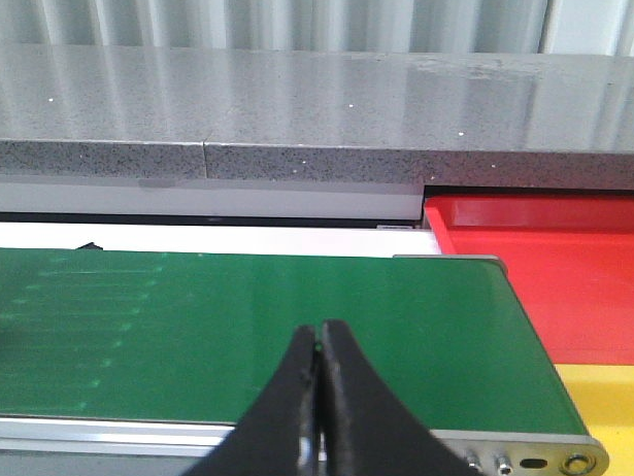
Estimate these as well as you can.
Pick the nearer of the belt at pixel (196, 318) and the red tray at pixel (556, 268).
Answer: belt
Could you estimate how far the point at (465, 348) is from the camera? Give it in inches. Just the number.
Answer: 11.0
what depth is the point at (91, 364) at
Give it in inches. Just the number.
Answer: 10.5
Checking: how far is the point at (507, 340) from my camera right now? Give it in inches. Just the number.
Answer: 11.3
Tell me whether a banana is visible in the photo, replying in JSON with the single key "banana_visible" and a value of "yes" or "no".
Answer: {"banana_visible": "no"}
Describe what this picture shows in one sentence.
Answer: A flat green belt-like surface with a metal edge lies in front of a grey stone slab, with red and yellow surfaces to the right and a dark gripper at the bottom.
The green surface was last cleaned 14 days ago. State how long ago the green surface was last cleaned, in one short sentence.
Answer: It was last cleaned 14 days ago.
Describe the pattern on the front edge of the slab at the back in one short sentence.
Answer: It has a fine speckled pattern.
